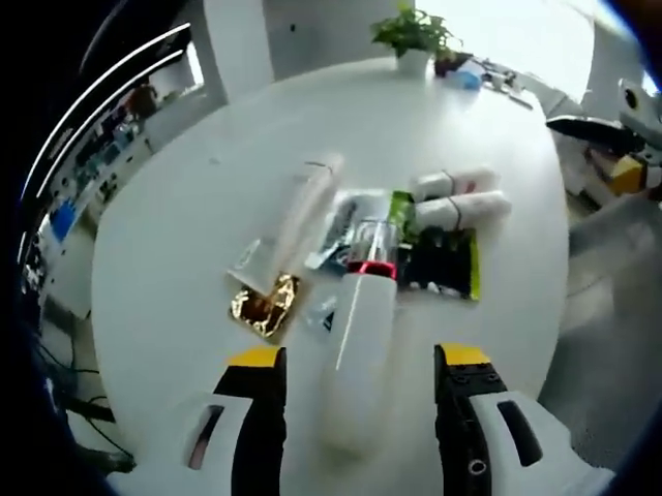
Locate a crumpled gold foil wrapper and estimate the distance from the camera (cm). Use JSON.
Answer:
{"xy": [266, 303], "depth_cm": 18.2}

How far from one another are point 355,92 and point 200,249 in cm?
57.0

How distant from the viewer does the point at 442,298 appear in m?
0.174

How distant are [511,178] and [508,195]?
2.08 inches

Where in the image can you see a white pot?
(414,65)

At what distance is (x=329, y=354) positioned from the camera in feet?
0.413

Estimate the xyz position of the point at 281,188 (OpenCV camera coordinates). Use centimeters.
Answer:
(-9.3, -8.7, 27.0)

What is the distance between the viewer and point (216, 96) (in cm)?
68.3

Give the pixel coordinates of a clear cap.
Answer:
(374, 242)

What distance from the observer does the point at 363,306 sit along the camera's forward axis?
0.446 ft

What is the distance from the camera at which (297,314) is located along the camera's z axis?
176 millimetres

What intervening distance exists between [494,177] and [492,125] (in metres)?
0.285

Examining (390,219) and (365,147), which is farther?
(365,147)

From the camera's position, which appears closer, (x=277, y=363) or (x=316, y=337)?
(x=277, y=363)

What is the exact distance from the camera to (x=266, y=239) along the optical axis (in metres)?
0.205

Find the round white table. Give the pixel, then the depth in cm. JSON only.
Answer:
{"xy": [176, 279], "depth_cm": 20.5}

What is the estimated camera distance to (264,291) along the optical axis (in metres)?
0.187

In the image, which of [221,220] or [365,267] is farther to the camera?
[221,220]

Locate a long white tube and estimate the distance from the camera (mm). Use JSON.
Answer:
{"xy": [305, 207], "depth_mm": 223}

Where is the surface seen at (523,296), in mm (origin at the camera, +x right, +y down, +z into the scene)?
(167, 41, 163)

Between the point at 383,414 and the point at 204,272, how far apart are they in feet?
0.750

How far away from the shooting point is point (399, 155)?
0.291m
